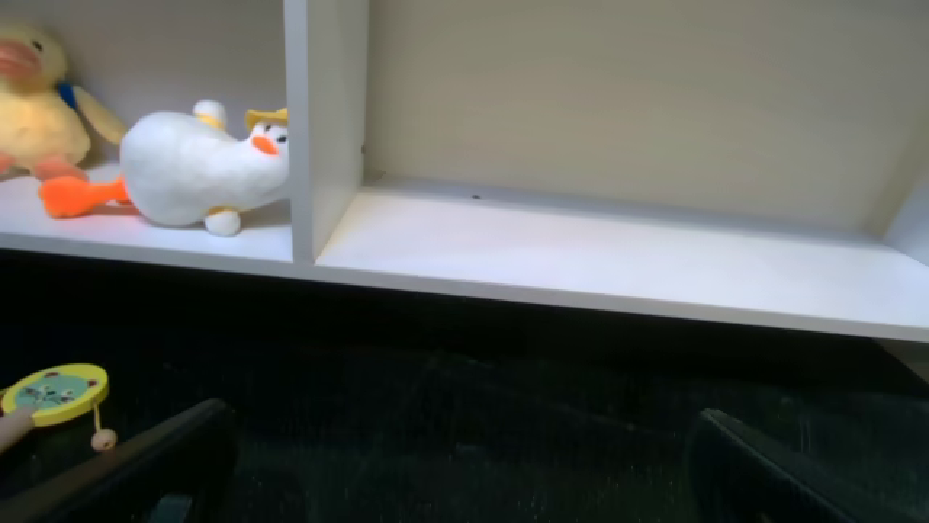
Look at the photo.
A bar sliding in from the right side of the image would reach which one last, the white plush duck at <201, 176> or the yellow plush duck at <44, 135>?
the yellow plush duck

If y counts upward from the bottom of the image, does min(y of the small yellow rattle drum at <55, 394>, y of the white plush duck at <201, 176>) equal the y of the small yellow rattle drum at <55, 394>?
yes

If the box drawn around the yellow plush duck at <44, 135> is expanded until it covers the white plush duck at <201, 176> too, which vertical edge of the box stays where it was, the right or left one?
left

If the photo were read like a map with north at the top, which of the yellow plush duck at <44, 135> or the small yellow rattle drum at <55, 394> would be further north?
the yellow plush duck

